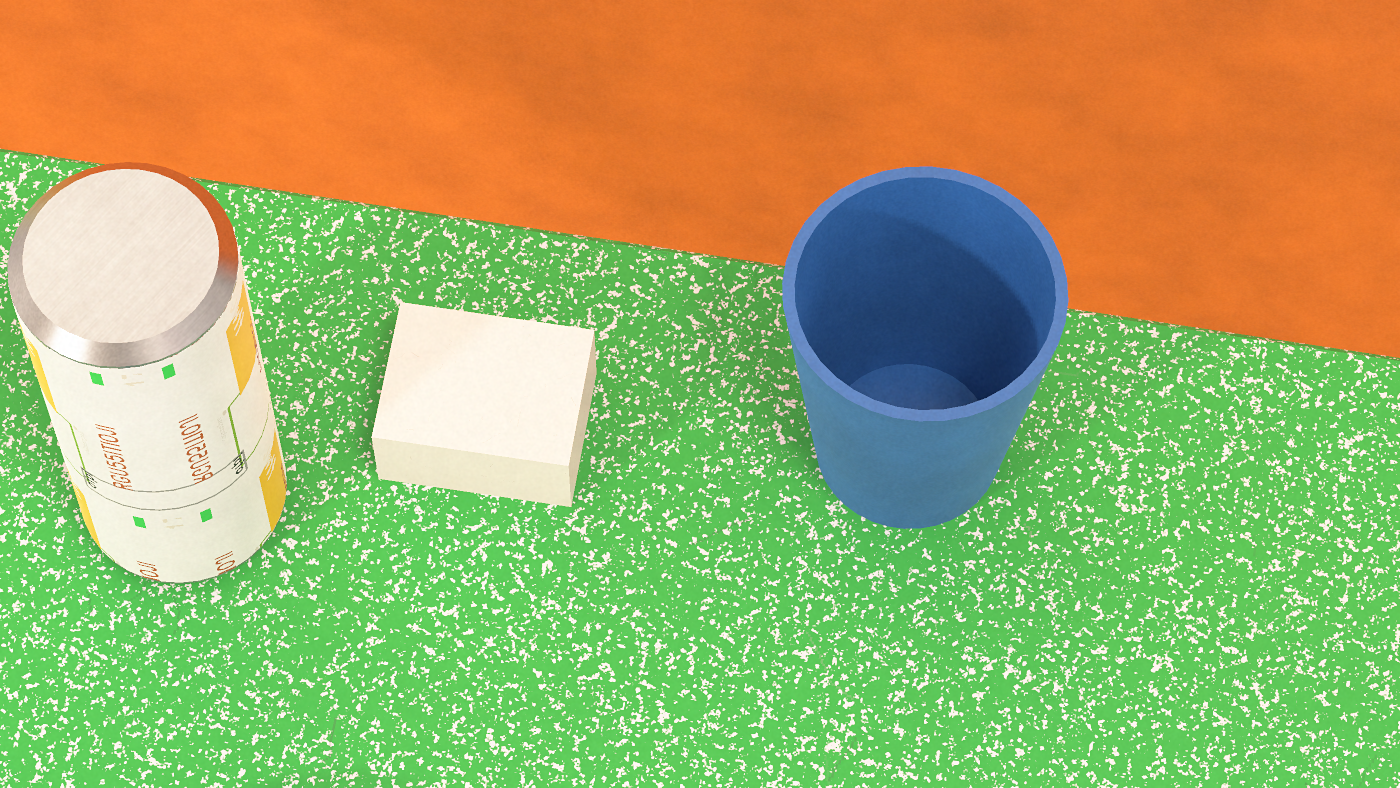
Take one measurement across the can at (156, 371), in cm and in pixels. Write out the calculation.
Physical size: about 5.2 cm
Opposite edges: (45, 399), (259, 346)
Apparent size = sqrt((259 - 45)^2 + (399 - 346)^2) = 220 px
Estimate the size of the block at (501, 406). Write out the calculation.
Physical size: about 5.3 cm
Opposite edges: (382, 389), (587, 419)
Apparent size = sqrt((587 - 382)^2 + (419 - 389)^2) = 207 px
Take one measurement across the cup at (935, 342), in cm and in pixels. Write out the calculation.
Physical size: about 6.6 cm
Opposite edges: (798, 373), (1066, 313)
Apparent size = sqrt((1066 - 798)^2 + (373 - 313)^2) = 275 px
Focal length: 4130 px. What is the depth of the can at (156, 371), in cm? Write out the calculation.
Depth = focal length * physical size / apparent size = 4130 * 5.2 / 220 = 97.6 cm
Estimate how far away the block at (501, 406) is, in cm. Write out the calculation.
Depth = focal length * physical size / apparent size = 4130 * 5.3 / 207 = 105.7 cm
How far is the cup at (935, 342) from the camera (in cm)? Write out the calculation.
Depth = focal length * physical size / apparent size = 4130 * 6.6 / 275 = 99.1 cm
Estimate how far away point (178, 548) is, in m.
1.03
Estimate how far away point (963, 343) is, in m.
1.06
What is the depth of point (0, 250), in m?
1.10
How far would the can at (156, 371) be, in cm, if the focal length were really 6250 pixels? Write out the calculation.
Depth = focal length * physical size / apparent size = 6250 * 5.2 / 220 = 147.7 cm
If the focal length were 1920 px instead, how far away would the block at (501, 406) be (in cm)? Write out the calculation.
Depth = focal length * physical size / apparent size = 1920 * 5.3 / 207 = 49.2 cm
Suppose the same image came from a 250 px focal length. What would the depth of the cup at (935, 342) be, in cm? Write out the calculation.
Depth = focal length * physical size / apparent size = 250 * 6.6 / 275 = 6.0 cm
